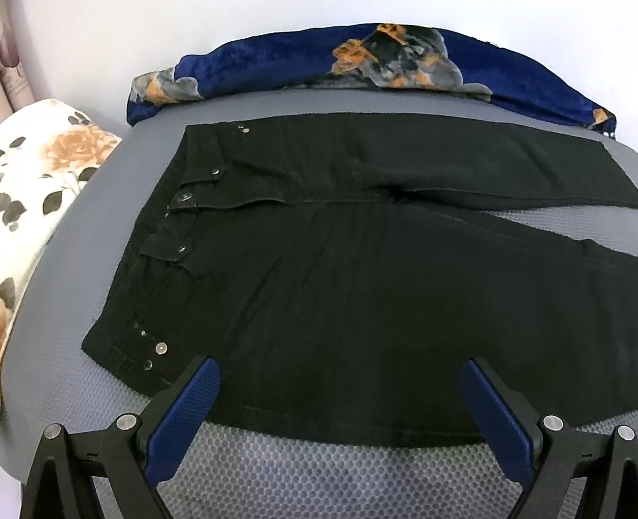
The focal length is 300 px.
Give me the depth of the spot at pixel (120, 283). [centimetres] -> It's about 25.3 centimetres away.
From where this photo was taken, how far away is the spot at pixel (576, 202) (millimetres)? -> Somewhere near 284 millimetres.
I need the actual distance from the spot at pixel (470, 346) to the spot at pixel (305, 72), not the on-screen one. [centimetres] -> roughly 47.4 centimetres
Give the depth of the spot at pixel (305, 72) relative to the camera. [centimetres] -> 44.3 centimetres from the camera.
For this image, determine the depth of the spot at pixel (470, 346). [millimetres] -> Close to 196 millimetres.
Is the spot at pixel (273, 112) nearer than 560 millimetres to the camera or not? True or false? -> true
